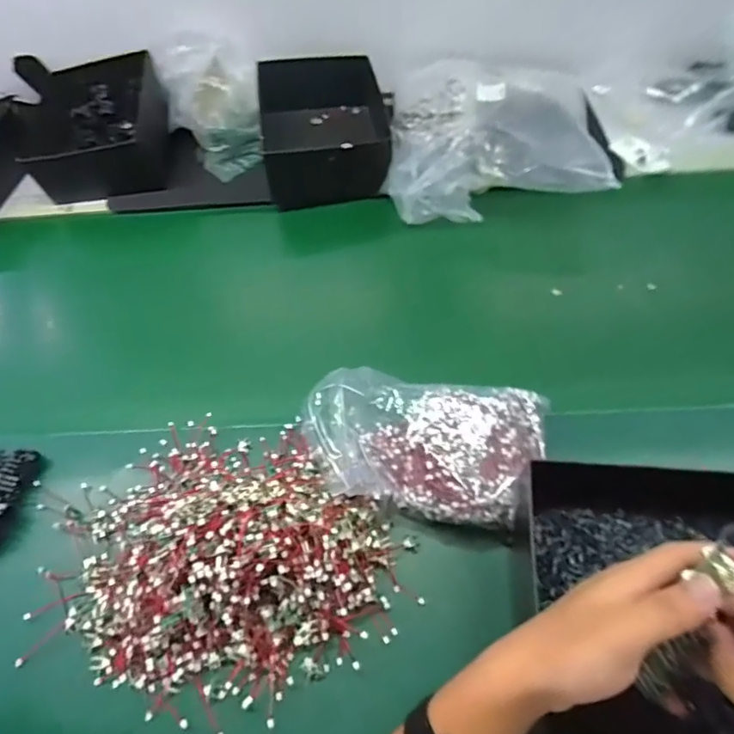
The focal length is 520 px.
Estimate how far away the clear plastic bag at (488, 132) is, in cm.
75.5
